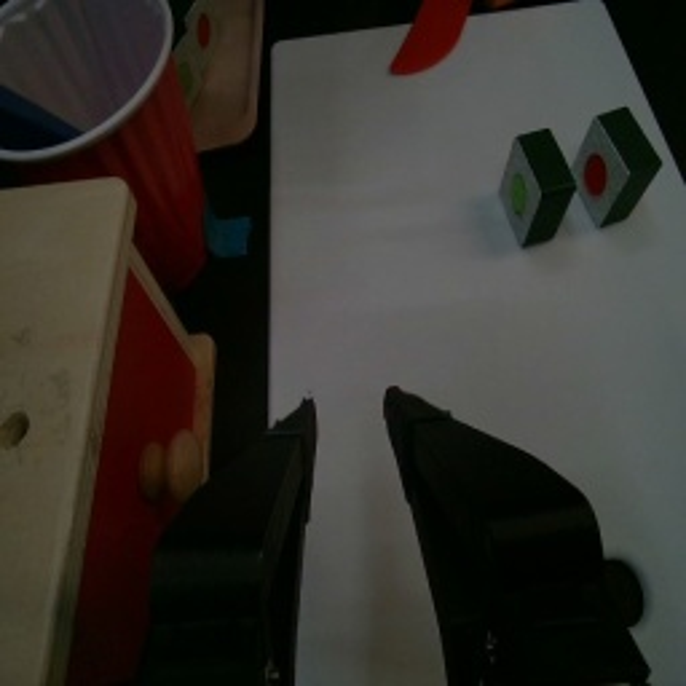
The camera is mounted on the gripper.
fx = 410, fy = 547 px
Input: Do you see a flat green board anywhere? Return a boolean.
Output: False
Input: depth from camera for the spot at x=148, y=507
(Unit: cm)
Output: About 16.4 cm.
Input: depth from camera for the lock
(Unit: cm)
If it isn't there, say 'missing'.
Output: missing
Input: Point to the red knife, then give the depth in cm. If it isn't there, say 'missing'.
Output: x=430, y=36, 31.8 cm
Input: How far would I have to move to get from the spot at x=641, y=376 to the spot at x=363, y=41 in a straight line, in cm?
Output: About 26.4 cm.
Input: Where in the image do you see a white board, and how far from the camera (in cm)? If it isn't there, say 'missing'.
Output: x=403, y=255, 25.1 cm
